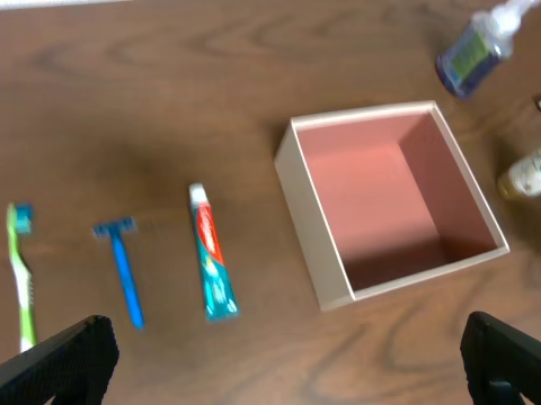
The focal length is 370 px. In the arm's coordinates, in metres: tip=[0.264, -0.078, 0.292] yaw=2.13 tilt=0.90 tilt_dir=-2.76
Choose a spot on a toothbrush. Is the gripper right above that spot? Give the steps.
Toothbrush: at (21, 276)
Going straight down, the gripper lands at: (211, 358)
Gap right in the image ≈ -0.192 m
Gap up in the image ≈ 0.072 m
Image right, in the arm's axes = (cos(yaw), sin(yaw)) = (cos(2.13), sin(2.13)) = (-0.531, 0.848)
Image up, in the arm's axes = (-sin(yaw), cos(yaw)) = (-0.848, -0.531)
Move = gap right · image right + gap up · image up = -0.192 · (-0.531, 0.848) + 0.072 · (-0.848, -0.531) = (0.041, -0.201) m
Target = tip + move = (0.264, -0.078) + (0.041, -0.201) = (0.305, -0.279) m
Distance to move = √(0.041² + (-0.201)²) = 0.205 m
Lined up (within 0.02 m)? 0.205 ≥ 0.02, so no
